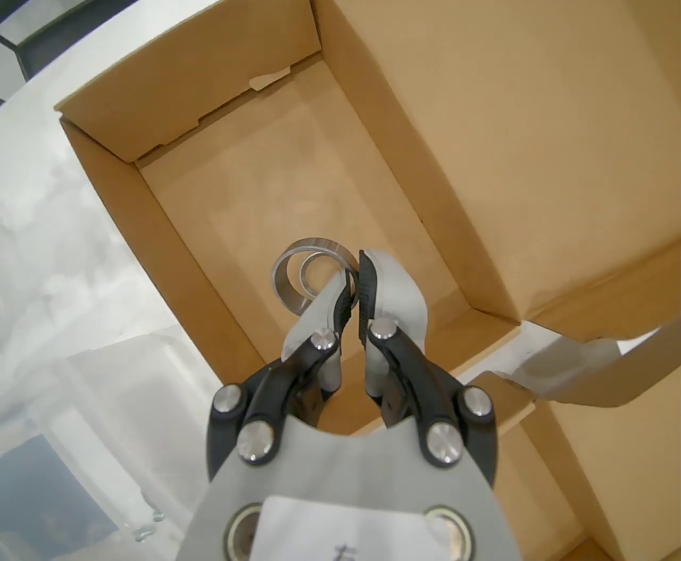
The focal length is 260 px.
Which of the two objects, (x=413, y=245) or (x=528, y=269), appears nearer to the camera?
(x=528, y=269)

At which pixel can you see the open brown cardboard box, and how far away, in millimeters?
(250, 186), 236 millimeters

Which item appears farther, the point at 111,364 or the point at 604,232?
the point at 111,364

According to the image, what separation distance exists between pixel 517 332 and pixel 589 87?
0.172 meters

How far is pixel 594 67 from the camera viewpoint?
0.151m

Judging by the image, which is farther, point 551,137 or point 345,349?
point 345,349

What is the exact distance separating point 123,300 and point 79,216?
94 mm

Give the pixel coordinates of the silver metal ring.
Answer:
(311, 271)

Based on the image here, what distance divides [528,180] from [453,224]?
56 mm

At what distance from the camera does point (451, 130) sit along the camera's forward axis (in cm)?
17.6

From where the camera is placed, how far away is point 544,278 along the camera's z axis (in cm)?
18.3

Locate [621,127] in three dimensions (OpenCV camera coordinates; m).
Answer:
(0.174, -0.090, 0.155)

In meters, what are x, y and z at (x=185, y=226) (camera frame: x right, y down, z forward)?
(-0.156, -0.038, 0.231)

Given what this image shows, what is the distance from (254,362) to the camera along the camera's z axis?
22.5 centimetres

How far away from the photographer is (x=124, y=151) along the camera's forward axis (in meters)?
0.200

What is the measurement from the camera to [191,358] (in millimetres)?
241

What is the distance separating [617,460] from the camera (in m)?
0.200

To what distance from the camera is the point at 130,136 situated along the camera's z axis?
0.195 metres

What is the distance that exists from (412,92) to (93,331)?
35.4cm
